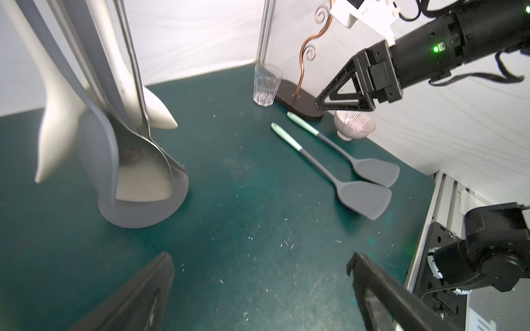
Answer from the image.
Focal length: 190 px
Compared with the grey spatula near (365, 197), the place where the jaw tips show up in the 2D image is lower.
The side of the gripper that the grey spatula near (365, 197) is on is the right.
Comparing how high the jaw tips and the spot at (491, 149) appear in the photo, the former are lower.
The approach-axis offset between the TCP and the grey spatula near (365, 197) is 24.1 cm.
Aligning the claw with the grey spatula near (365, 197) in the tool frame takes 20.9 cm right and 14.5 cm down.
